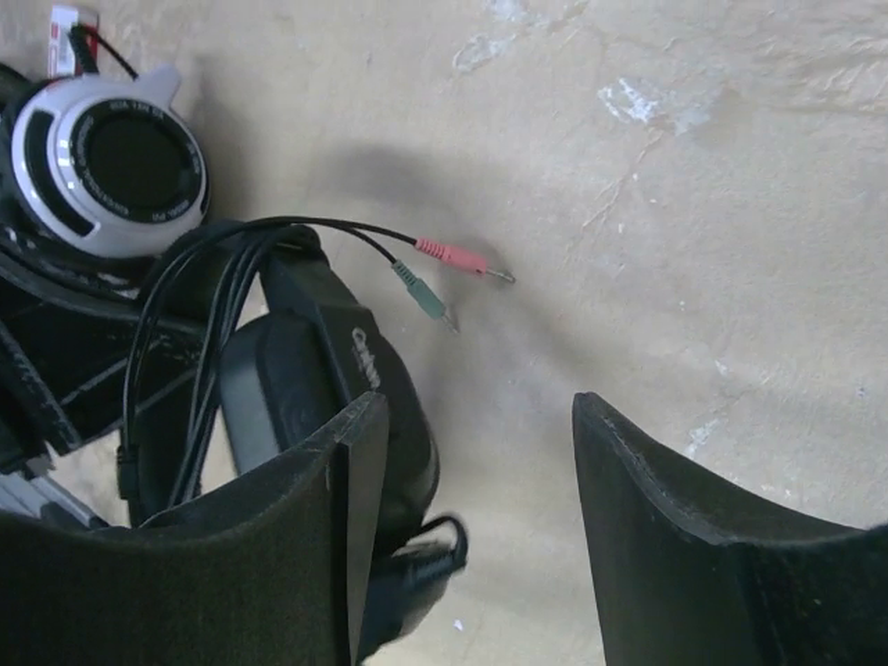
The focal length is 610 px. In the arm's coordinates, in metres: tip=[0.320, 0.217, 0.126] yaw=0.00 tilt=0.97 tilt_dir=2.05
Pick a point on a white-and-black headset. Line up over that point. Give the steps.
White-and-black headset: pixel (122, 153)
Where the gripper would land: (638, 362)
Error right in the picture ≈ -0.251 m
Error up in the picture ≈ 0.101 m
Picture right, in the arm's axes = (cos(yaw), sin(yaw)) = (cos(0.00), sin(0.00)) = (1.000, 0.000)
Picture up, in the arm's axes = (-sin(yaw), cos(yaw)) = (0.000, 1.000)
Move = error right × picture right + error up × picture up = -0.251 × (1.000, 0.000) + 0.101 × (0.000, 1.000) = (-0.251, 0.101) m
Goal = tip + move = (0.320, 0.217) + (-0.251, 0.101) = (0.069, 0.318) m
Length of the move = √((-0.251)² + 0.101²) = 0.271 m
Lined up before moving (within 0.02 m)? 0.271 ≥ 0.02, so no
